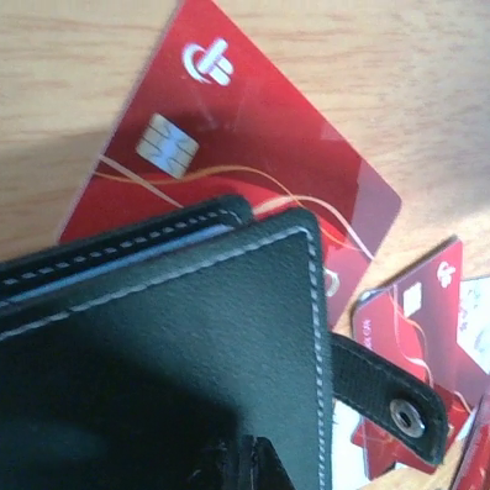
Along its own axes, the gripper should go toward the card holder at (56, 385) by 3 cm left and 2 cm up.
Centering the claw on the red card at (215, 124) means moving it 0 cm left and 6 cm up.
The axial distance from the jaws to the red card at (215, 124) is 3 cm.
